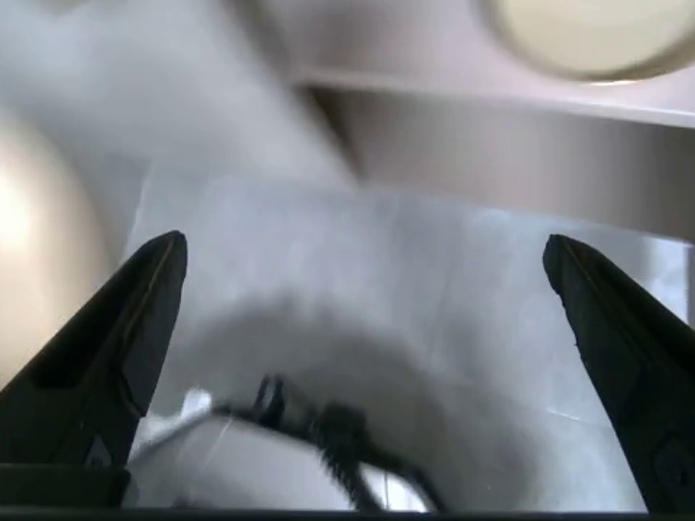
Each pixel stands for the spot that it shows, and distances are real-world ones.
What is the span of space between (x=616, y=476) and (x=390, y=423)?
300 millimetres

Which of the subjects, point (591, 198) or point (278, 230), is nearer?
point (591, 198)

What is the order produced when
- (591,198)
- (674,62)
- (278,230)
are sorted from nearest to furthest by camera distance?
(674,62) < (591,198) < (278,230)

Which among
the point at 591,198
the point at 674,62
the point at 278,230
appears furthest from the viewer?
the point at 278,230

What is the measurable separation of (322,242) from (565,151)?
36.2 centimetres

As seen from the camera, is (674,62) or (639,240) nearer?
(674,62)

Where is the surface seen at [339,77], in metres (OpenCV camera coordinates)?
(-0.006, -0.133, 0.341)

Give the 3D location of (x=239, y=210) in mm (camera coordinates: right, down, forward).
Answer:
(-179, -83, 775)

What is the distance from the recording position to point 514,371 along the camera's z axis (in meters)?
0.658

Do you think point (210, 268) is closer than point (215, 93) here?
No

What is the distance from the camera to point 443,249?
696mm

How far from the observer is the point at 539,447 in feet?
2.111

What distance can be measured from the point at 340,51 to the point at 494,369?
19.39 inches

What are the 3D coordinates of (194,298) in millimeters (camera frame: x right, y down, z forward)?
(-257, 64, 785)

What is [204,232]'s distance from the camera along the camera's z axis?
0.787m

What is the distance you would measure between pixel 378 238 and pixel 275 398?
29.1cm

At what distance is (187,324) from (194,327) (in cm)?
1.6

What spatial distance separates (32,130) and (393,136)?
45.0cm

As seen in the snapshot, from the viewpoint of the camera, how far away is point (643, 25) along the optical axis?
29.8cm

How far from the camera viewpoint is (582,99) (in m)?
0.301

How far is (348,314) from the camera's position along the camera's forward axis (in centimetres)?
72.2

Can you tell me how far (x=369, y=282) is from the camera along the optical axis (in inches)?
28.26

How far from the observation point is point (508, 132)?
0.561m
